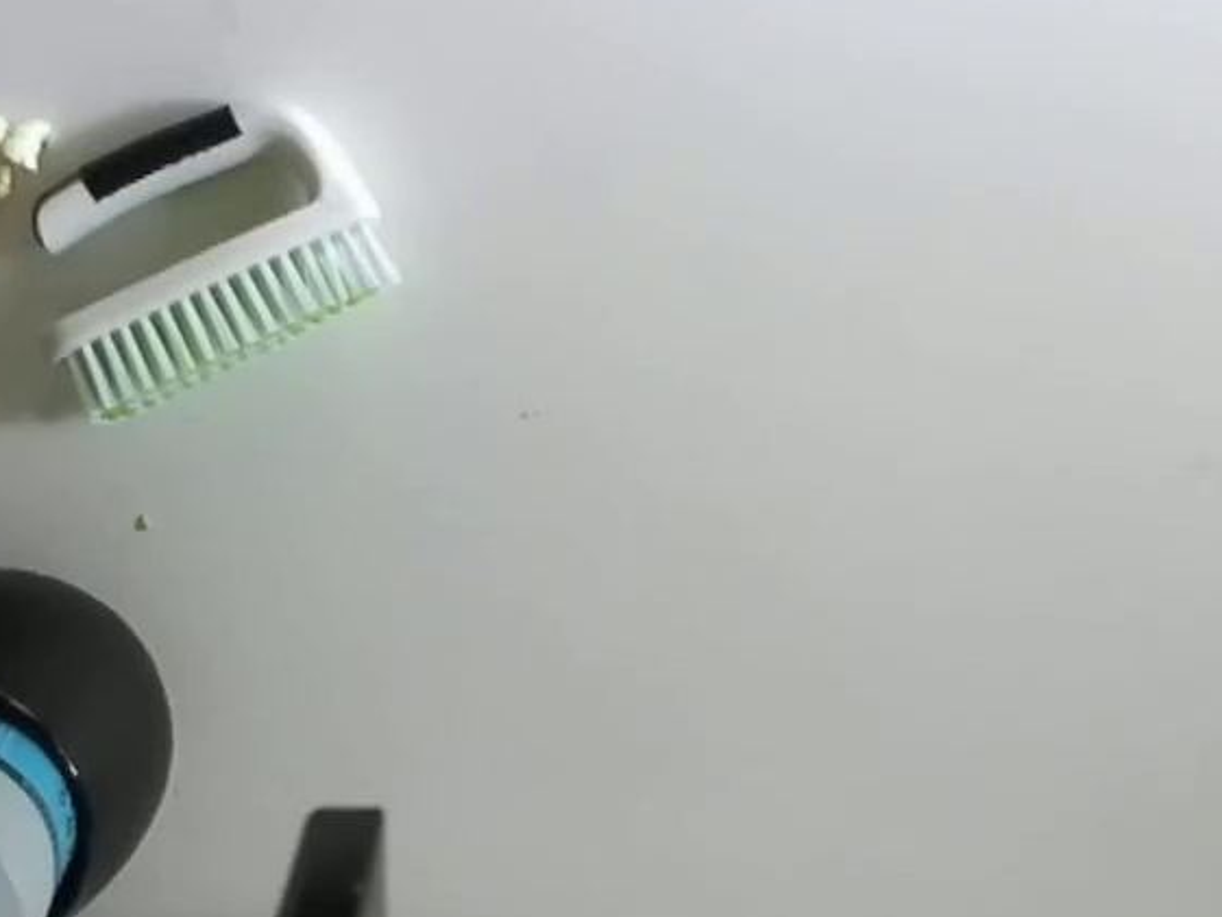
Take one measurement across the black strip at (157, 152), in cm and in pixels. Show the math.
Real size ≈ 4.8 cm
Endpoints: (82, 187), (235, 116)
Size in the image = √((235 − 82)² + (187 − 116)²) = 169 px
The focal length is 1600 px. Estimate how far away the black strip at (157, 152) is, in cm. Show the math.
Distance from the camera = focal length × real size ÷ size in the image = 1600 × 4.8 ÷ 169 = 45.4 cm
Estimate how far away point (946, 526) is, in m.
0.515
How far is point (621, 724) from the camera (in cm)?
53.7
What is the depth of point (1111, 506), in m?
0.514
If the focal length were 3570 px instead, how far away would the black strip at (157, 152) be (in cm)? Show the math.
Distance from the camera = focal length × real size ÷ size in the image = 3570 × 4.8 ÷ 169 = 101.4 cm
